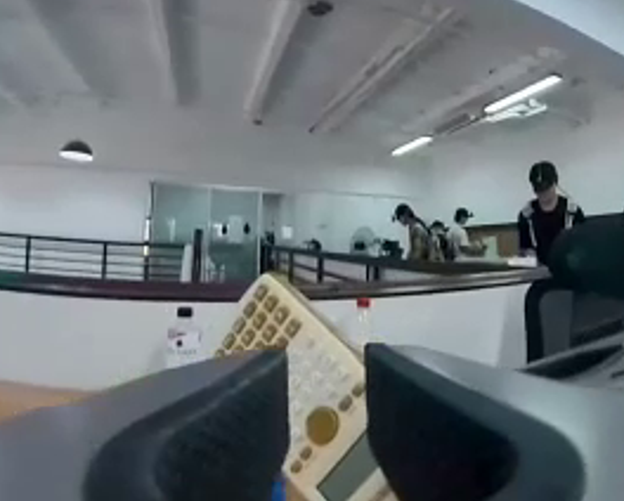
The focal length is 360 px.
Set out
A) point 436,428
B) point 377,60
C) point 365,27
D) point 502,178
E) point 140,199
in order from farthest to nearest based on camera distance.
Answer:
point 140,199 > point 502,178 > point 377,60 > point 365,27 > point 436,428

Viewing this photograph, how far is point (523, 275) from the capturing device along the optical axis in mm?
1067

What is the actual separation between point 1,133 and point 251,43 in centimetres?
426.3

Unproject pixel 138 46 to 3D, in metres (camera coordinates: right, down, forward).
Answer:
(-2.132, -2.378, 3.576)

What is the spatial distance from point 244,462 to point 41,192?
20.604 ft

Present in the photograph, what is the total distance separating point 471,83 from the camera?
4070 millimetres

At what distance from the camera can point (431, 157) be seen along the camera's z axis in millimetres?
5171

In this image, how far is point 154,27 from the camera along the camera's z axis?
10.632 feet

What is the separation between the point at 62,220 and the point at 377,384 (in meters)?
6.133

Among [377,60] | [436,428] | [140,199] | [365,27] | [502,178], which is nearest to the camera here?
[436,428]

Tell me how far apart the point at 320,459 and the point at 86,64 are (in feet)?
17.570

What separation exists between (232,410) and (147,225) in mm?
5838

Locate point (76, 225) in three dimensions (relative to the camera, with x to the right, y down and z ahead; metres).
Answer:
(-3.610, -0.259, 4.957)

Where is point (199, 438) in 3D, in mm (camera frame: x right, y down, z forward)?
(-24, 42, 75)

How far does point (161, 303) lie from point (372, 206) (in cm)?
483.2

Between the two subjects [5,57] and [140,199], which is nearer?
[5,57]

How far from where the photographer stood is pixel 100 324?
0.716 metres

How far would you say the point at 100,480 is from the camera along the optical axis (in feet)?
0.176

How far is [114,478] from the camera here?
0.183 ft

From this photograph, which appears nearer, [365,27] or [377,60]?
[365,27]

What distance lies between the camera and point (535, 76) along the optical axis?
3.377 metres

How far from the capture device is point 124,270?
5.217 meters

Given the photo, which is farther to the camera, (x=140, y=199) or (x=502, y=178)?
(x=140, y=199)
